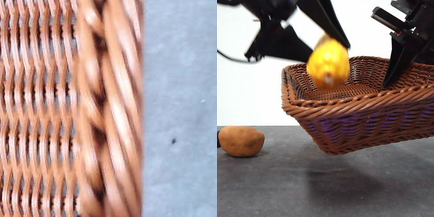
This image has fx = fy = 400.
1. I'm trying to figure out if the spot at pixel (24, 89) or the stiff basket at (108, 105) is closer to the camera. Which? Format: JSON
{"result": "stiff basket at (108, 105)"}
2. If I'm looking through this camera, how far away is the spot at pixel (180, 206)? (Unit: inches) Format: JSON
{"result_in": 9.9}
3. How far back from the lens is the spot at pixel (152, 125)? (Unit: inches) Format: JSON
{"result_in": 10.8}
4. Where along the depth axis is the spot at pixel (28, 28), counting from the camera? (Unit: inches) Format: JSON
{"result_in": 7.9}
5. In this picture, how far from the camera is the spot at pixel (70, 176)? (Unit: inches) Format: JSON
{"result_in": 7.1}
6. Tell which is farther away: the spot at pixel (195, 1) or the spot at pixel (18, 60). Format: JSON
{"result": "spot at pixel (195, 1)"}
